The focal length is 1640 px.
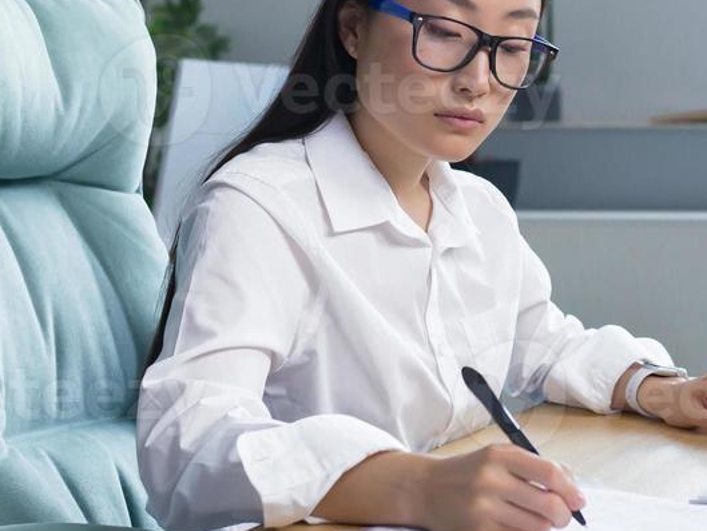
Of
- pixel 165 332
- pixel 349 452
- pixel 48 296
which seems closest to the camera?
pixel 349 452

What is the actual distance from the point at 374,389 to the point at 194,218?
0.75 feet

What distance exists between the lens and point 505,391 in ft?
5.87

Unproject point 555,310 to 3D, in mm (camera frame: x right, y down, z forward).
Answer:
(230, 53, 1872)

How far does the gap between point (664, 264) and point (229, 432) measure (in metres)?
2.93

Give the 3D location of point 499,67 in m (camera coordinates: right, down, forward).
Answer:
(0.14, -0.19, 1.55)

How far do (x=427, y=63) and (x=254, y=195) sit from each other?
21 centimetres

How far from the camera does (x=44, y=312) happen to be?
1.71m

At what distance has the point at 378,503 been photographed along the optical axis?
1185 millimetres

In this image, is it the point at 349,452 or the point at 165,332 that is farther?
the point at 165,332

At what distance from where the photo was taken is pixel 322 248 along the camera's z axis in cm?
150

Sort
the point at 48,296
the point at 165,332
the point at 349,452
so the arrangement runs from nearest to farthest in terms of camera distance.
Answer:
the point at 349,452 < the point at 165,332 < the point at 48,296

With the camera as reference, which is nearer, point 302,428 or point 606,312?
point 302,428

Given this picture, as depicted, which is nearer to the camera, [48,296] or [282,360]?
[282,360]

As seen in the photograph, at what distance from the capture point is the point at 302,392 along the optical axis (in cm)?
153

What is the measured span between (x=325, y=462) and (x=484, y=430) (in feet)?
1.76

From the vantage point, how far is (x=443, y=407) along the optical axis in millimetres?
1582

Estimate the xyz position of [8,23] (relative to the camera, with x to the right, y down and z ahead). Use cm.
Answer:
(-34, -24, 167)

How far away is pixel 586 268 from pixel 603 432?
2.52 metres

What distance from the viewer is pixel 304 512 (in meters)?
1.21

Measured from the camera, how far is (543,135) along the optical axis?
4.47 meters

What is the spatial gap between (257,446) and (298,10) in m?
3.67

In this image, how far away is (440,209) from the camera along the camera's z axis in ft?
5.55
